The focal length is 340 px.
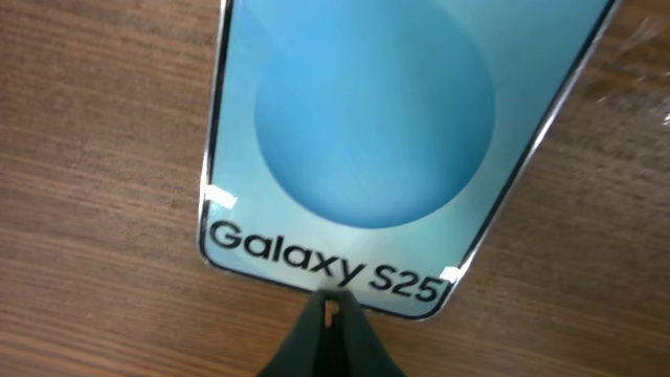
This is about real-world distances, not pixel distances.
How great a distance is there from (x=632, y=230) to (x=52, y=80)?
0.151 meters

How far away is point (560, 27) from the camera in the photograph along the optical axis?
0.064 m

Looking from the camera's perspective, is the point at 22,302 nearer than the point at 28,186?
No

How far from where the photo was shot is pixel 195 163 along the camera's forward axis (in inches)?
3.51

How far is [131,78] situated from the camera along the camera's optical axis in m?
0.081

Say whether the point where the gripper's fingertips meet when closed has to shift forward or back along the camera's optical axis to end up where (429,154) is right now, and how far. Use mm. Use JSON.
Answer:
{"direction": "back", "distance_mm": 21}

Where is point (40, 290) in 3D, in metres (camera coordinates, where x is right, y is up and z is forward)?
(-0.100, -0.034, 0.114)

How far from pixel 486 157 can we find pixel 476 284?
4.2 cm

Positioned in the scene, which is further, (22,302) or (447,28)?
(22,302)

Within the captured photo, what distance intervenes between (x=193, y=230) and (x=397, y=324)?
2.69 inches

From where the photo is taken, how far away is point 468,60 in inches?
2.60

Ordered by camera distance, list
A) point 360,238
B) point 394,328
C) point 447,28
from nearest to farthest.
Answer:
point 447,28
point 360,238
point 394,328

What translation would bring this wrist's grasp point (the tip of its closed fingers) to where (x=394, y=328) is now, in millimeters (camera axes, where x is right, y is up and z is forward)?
(20, -10, 12)

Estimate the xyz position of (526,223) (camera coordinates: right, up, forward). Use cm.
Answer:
(5.0, -0.9, 8.8)

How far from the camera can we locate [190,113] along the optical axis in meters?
0.084

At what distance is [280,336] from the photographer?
0.373 ft

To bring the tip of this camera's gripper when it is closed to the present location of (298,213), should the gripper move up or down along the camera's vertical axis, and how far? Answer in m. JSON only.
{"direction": "up", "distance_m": 0.028}

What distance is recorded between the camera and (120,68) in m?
0.080

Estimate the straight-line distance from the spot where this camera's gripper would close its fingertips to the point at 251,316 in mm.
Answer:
32

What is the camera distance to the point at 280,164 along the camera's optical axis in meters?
0.078

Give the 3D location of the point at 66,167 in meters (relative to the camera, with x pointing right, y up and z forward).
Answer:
(-0.074, 0.006, 0.093)

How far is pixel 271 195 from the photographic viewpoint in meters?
0.081

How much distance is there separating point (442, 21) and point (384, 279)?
62mm

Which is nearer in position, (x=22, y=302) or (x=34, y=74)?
(x=34, y=74)

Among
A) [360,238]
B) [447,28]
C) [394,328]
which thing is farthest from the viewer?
[394,328]

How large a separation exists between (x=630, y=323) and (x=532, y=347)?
2.8 cm
